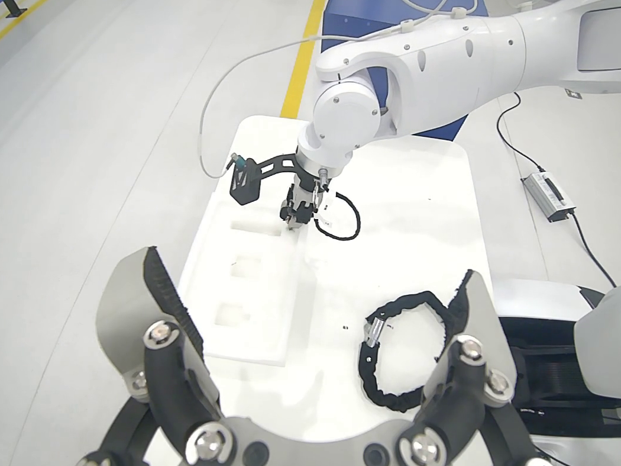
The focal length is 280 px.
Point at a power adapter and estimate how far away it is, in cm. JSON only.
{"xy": [550, 196], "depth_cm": 141.0}
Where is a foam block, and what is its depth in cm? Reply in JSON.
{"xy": [252, 295], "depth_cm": 48.2}
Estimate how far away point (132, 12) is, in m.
2.126
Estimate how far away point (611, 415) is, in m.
0.756
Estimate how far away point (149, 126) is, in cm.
154.3
